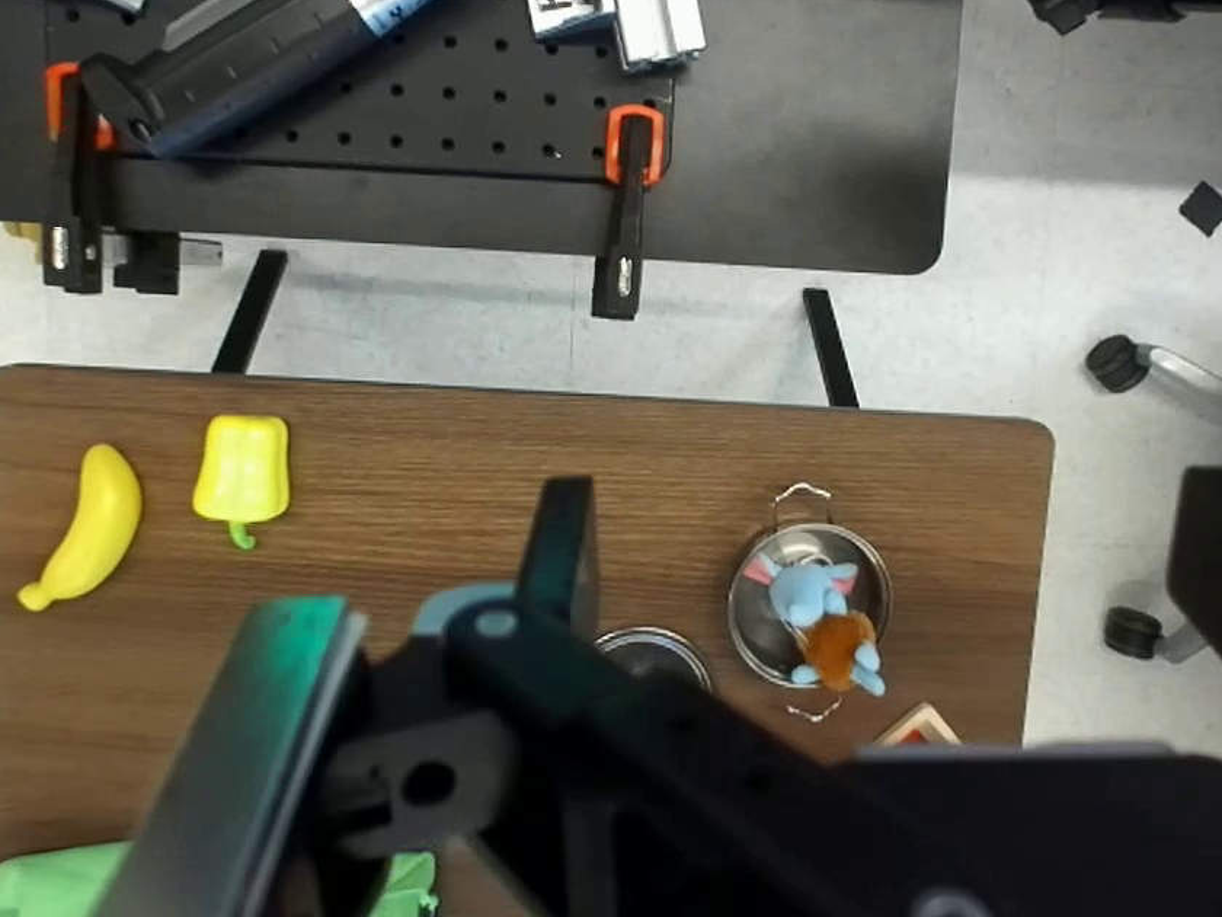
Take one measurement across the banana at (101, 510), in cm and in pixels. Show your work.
Physical size ≈ 8.5 cm
Endpoints: (59, 599), (125, 461)
Size in the image = sqrt((125 - 59)^2 + (599 - 461)^2) = 153 px
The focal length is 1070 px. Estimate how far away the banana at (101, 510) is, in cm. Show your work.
Distance from the camera = focal length * physical size / size in the image = 1070 * 8.5 / 153 = 59.4 cm
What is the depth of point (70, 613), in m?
0.61
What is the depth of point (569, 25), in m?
0.57
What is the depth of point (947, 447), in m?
0.67
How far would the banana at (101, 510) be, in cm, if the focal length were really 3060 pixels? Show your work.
Distance from the camera = focal length * physical size / size in the image = 3060 * 8.5 / 153 = 170.0 cm
